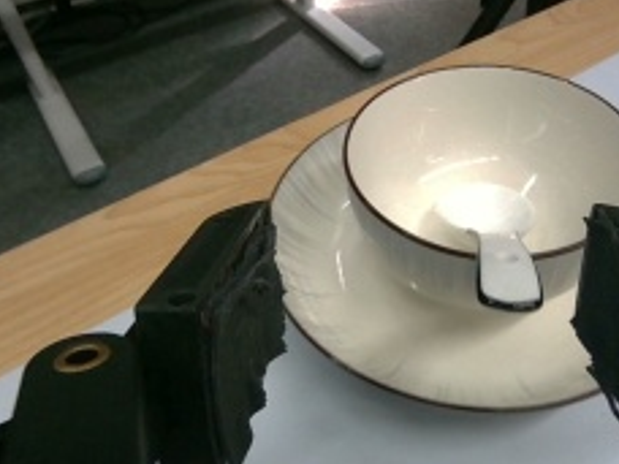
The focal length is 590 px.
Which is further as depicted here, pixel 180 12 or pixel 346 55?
pixel 180 12

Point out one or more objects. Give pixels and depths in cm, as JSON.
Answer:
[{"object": "white spoon", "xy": [506, 269], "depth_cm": 15.9}]

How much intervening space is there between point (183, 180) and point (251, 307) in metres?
0.294

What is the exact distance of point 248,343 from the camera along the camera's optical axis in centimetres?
8.5

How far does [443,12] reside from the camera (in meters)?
1.737

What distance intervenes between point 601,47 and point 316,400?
13.99 inches

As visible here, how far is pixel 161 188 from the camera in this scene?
36.6 centimetres

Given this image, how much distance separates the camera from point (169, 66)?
1.666 m

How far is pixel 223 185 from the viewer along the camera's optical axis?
1.184 feet

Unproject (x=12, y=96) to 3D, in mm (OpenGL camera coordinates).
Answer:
(-777, 358, -1639)

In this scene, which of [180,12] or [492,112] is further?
[180,12]

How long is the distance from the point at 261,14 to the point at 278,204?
168.9cm

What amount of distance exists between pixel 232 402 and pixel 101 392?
0.019 meters

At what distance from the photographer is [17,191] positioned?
137.4 centimetres

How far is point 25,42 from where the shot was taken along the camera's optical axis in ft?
4.751

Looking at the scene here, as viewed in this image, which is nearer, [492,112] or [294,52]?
[492,112]

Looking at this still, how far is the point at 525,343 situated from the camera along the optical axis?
23.1 centimetres

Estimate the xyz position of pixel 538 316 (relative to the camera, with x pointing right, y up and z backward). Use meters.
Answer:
(0.096, -0.035, -0.238)
